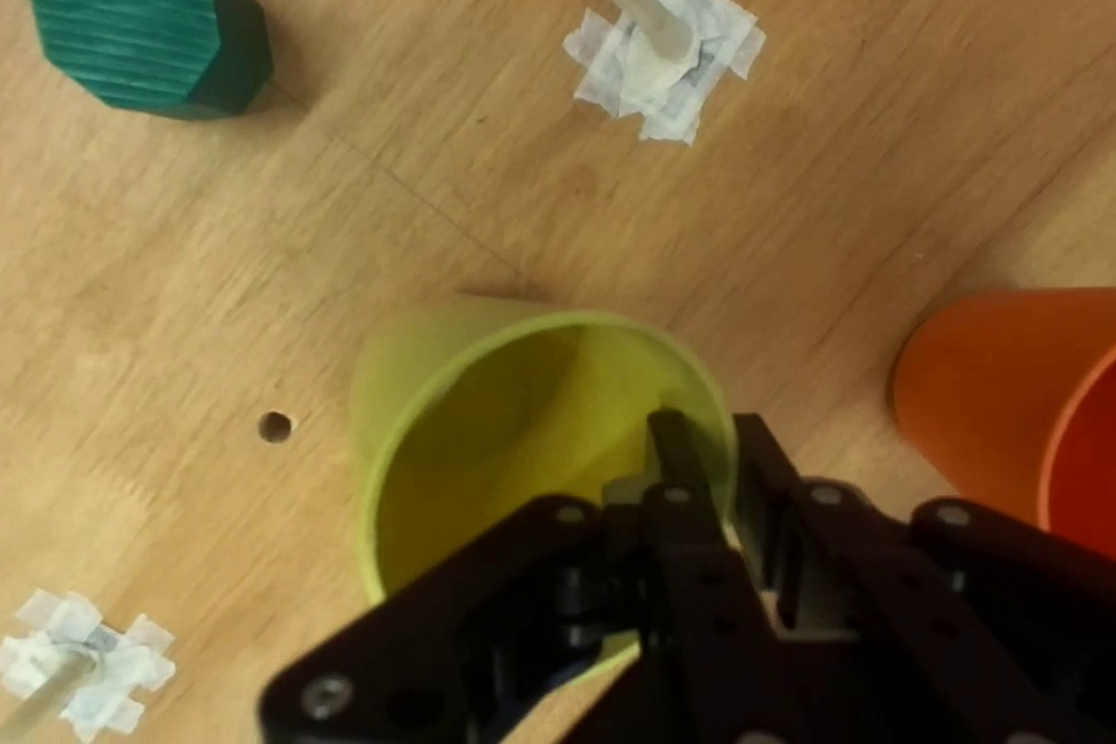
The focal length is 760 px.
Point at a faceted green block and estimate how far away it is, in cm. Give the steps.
Pixel: (171, 58)
Opposite edges: (49, 59), (271, 59)
Size in the image = 271 - 49 = 222 px
True size ~ 4.9 cm
Distance from the camera = focal length * true size / size in the image = 760 * 4.9 / 222 = 16.8 cm
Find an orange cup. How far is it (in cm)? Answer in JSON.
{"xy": [1061, 380], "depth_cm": 15.3}
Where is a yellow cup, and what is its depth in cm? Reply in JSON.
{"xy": [509, 389], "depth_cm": 22.5}
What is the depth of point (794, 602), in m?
0.13
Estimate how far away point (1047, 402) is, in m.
0.15
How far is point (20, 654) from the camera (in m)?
0.23
